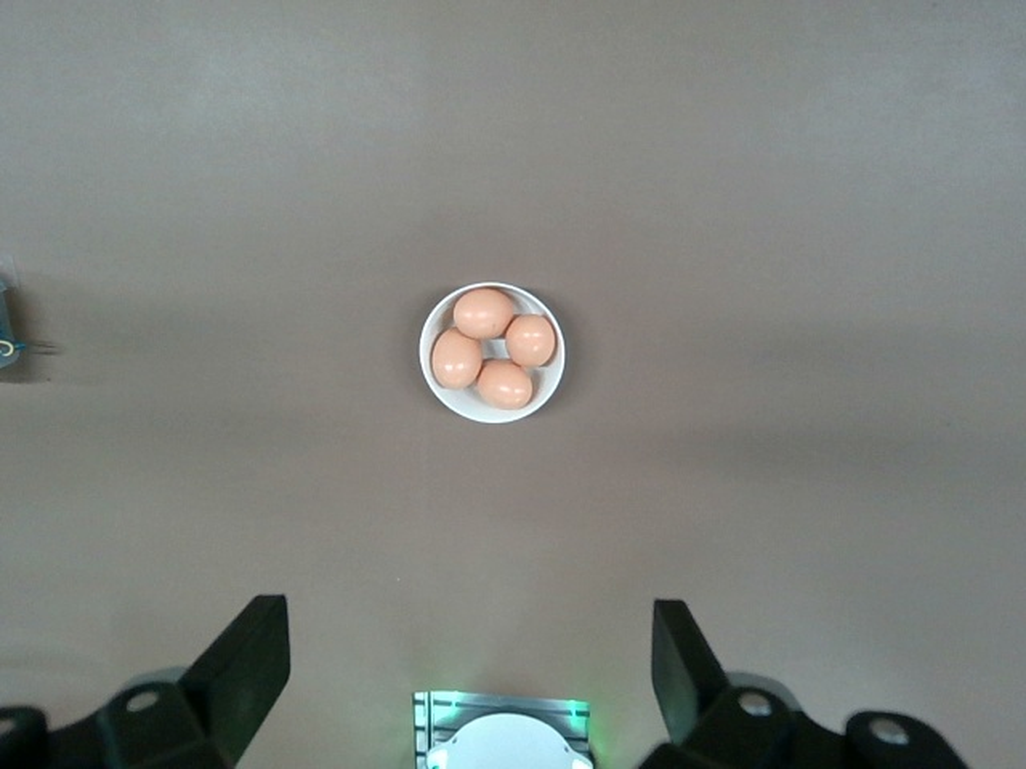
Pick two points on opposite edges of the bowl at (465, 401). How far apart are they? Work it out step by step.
Actual size ≈ 12.2 cm
Edges: (420, 352), (565, 352)
Apparent size = 565 - 420 = 145 px
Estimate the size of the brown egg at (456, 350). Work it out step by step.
Actual size ≈ 4.9 cm
Edges: (456, 329), (456, 388)
Apparent size = 388 - 329 = 59 px
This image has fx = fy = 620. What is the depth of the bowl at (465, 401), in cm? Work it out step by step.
Distance = focal length · actual size / apparent size = 620 · 12.2 / 145 = 52.2 cm
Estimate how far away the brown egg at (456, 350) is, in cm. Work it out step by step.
Distance = focal length · actual size / apparent size = 620 · 4.9 / 59 = 51.5 cm
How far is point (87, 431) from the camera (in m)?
0.610
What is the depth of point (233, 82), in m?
0.500
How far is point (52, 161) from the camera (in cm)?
52.9
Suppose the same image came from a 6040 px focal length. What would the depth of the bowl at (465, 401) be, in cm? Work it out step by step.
Distance = focal length · actual size / apparent size = 6040 · 12.2 / 145 = 508.2 cm
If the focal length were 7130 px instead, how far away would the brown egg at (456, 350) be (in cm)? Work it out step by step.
Distance = focal length · actual size / apparent size = 7130 · 4.9 / 59 = 592.2 cm
